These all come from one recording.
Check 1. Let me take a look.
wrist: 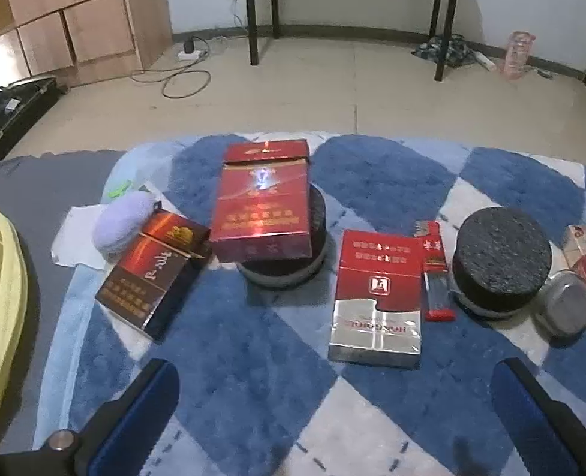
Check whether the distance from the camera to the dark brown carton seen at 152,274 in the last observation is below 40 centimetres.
Yep
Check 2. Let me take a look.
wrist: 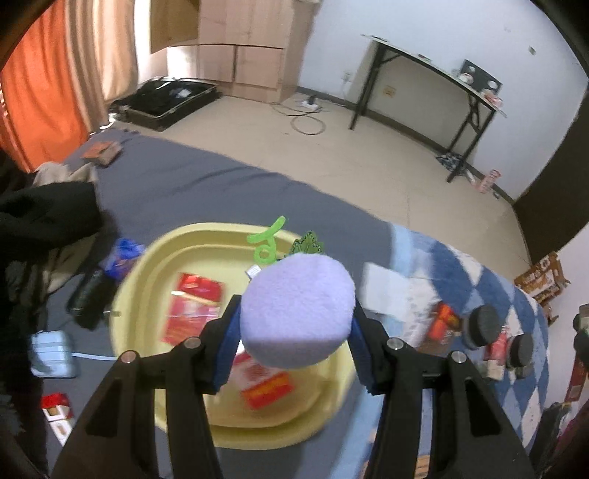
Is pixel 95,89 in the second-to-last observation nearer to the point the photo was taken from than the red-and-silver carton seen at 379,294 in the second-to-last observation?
Nope
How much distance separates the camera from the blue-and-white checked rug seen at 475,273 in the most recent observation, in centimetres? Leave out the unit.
32.2
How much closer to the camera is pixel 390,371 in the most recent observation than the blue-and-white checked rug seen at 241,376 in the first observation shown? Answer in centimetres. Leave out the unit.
16.1
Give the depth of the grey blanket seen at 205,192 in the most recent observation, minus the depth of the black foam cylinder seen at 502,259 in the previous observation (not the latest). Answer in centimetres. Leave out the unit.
12.2
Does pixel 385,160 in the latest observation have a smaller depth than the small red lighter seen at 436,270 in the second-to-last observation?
Nope
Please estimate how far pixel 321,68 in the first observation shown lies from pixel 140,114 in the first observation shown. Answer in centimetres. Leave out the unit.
78.5
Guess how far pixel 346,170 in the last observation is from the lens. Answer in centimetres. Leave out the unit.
115.3
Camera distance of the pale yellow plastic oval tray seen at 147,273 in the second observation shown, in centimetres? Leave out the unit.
22.8
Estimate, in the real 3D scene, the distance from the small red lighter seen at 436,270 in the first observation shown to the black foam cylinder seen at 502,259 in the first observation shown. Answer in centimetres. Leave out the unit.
5.5
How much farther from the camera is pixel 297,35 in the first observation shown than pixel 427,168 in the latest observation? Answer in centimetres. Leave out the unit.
39.3
